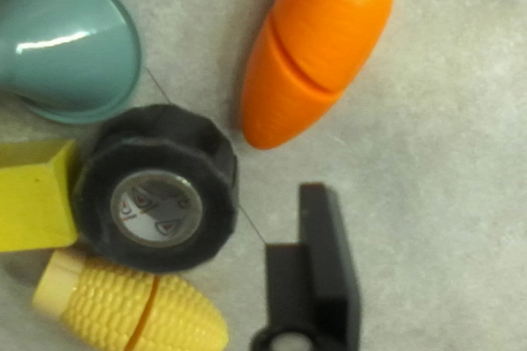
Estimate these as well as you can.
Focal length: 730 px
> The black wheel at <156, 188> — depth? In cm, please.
24.4 cm
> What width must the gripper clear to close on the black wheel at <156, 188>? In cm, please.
5.3 cm
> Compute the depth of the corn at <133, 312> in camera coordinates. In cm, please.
26.7 cm
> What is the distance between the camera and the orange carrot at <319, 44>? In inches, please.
8.5 in
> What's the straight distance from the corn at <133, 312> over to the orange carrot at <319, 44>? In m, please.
0.121 m
